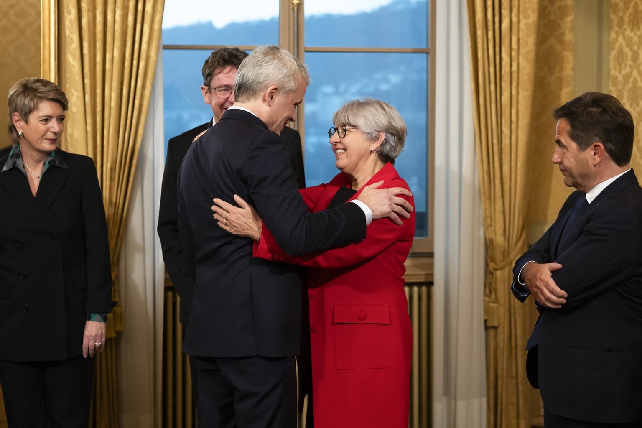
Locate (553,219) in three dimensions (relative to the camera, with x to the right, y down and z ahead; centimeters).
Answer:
(135, 3, 400)

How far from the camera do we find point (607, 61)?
3.90m

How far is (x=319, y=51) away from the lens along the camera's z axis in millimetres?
4043

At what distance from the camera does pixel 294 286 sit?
2.16 metres

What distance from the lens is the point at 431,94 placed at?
13.5ft

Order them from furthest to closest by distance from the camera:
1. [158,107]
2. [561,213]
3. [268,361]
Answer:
[158,107]
[561,213]
[268,361]

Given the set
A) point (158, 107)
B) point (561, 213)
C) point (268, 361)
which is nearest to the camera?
point (268, 361)

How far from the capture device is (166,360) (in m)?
3.75

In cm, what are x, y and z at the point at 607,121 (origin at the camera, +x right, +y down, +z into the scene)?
(92, -30, 221)

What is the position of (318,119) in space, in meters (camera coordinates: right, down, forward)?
(-0.02, -0.56, 4.07)

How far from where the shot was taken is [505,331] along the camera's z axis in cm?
384

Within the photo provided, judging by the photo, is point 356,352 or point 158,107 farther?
point 158,107

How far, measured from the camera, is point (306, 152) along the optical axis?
13.4 ft

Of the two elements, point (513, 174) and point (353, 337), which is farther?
point (513, 174)

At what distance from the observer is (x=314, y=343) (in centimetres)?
232

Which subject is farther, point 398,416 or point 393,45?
point 393,45

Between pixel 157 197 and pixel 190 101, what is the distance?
656 mm

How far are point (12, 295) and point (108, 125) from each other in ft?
3.83

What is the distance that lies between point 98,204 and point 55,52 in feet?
3.75

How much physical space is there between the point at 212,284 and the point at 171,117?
6.89 ft

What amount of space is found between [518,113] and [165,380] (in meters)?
2.44

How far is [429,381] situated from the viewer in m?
4.05

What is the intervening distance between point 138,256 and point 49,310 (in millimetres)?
964
